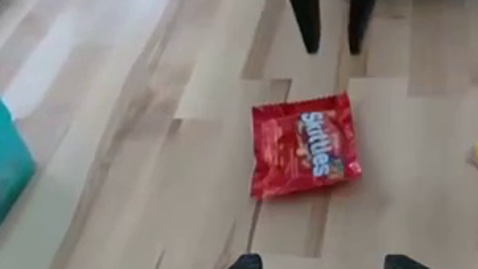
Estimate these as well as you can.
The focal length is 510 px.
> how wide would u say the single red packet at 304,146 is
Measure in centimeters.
6.8 centimeters
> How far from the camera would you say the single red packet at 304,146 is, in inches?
13.2 inches
